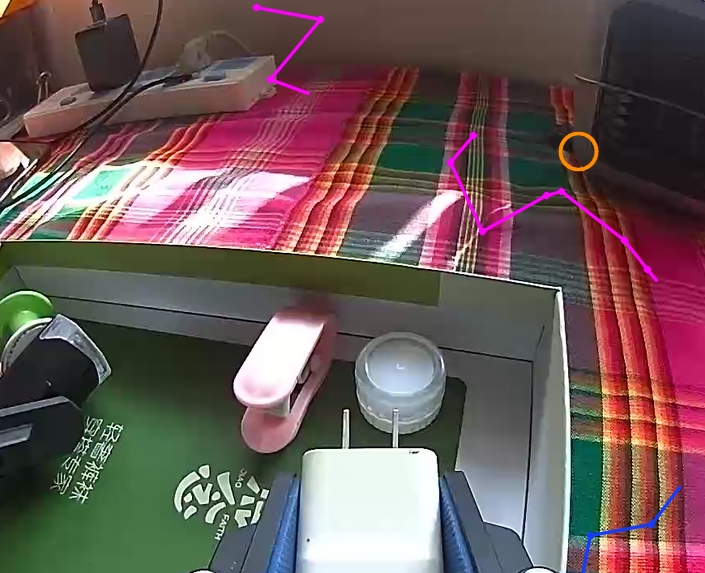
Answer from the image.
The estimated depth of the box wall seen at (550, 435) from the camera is 12.1 cm.
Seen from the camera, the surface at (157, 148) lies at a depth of 33.4 cm.
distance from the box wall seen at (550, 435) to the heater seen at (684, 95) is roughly 20.3 cm
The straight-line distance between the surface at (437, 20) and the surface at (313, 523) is 43.2 cm.
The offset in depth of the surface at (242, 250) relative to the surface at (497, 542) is 8.5 cm.
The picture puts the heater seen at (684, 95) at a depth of 20.4 cm.
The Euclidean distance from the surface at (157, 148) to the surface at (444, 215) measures 21.9 cm.
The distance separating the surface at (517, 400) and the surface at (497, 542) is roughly 7.7 cm.
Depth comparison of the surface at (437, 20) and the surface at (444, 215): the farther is the surface at (437, 20).
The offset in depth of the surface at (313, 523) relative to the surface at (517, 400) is -5.6 cm.
